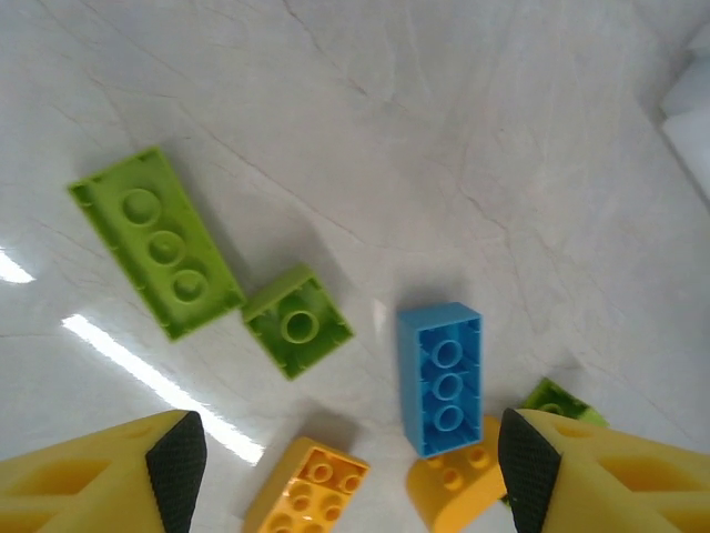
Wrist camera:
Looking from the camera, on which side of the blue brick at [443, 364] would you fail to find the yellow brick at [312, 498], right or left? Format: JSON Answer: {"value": "right"}
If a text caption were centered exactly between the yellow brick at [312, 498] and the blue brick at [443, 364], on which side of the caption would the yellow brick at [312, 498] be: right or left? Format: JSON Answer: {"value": "left"}
